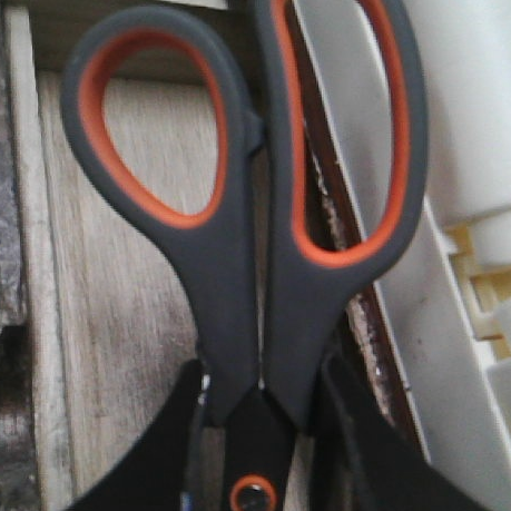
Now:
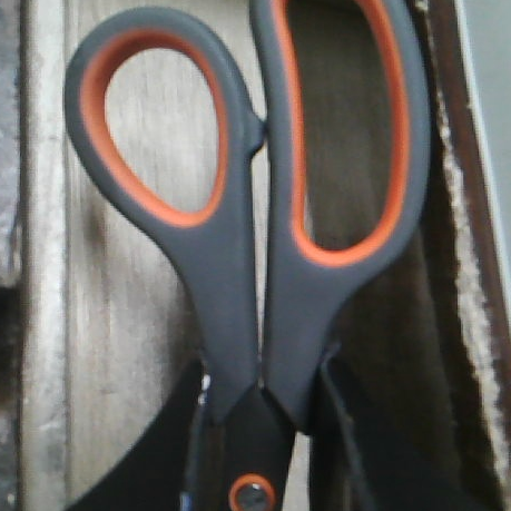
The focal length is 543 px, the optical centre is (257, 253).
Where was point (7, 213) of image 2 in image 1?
[14, 276]
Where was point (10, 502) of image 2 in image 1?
[31, 480]
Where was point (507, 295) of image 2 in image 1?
[375, 292]
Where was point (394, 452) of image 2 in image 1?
on the gripper
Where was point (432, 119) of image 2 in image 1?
[311, 175]
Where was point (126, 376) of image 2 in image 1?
[114, 402]
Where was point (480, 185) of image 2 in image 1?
[349, 217]
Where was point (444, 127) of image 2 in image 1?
[320, 179]
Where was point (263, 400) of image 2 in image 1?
moved
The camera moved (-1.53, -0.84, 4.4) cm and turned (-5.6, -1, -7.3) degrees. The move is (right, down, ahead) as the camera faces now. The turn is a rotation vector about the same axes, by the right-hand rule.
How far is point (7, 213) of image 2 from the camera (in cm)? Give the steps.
Same point in image 1: (14, 276)
Lens distortion: small
Corrected for the turn = (14, 276) rotated by (5.6, 1, 7.3) degrees = (27, 193)
Parallax in x = 27 - 7 = 20 px
Pixels from centre = 27 - 257 = -230 px
Depth = (focal length * move right - pixels from centre * move ahead) / parallax = (543 * (-1.53) - (-230) * 4.4) / 20 = (-830.79 - (-1012)) / 20 = 181.21 / 20 = 9.1 cm
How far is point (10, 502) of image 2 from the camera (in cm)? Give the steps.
Same point in image 1: (31, 480)
Lens distortion: small
Corrected for the turn = (31, 480) rotated by (5.6, 1, 7.3) degrees = (26, 390)
Parallax in y = 390 - 502 = -112 px
Pixels from centre = 390 - 253 = 137 px
Depth = (focal length * move down - pixels from centre * move ahead) / parallax = (543 * (-0.84) - 137 * 4.4) / (-112) = (-456.12 - 602.8) / (-112) = -1058.92 / (-112) = 9.5 cm
